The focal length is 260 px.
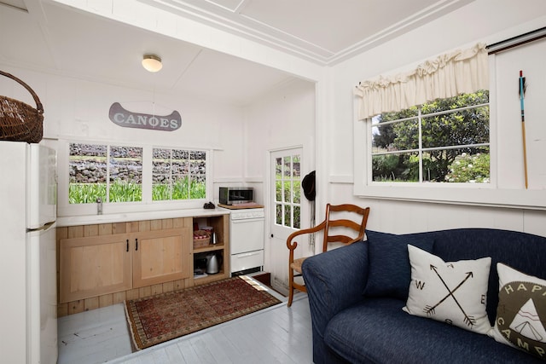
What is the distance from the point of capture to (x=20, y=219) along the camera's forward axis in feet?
4.62

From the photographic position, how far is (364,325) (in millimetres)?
1476

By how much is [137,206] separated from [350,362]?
319cm

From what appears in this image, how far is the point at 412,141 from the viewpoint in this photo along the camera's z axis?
7.43 ft

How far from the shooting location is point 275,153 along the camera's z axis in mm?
3809

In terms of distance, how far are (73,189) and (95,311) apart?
145 centimetres

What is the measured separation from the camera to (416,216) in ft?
7.15

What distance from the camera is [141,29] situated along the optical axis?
1869mm

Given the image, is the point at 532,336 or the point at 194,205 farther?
the point at 194,205

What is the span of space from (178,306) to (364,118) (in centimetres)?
275

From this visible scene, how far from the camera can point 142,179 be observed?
3666 millimetres

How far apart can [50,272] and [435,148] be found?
9.74ft

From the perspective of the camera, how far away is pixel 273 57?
2527 mm

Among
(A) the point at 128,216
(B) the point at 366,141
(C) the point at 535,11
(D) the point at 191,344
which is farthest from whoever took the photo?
(A) the point at 128,216

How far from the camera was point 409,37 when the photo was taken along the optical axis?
224 centimetres

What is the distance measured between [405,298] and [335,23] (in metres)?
2.19

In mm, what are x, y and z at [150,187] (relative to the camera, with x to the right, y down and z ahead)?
(-1733, 85, 3717)

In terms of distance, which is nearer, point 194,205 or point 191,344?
point 191,344

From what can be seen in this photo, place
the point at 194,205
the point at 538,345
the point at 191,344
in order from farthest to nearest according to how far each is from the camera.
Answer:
the point at 194,205 → the point at 191,344 → the point at 538,345

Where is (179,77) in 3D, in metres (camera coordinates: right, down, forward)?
(-1.17, -1.32, 3.30)

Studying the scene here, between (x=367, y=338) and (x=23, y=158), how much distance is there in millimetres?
2083

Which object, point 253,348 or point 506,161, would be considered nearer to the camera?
point 506,161

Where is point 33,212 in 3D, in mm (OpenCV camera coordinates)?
(-1321, 170, 1449)
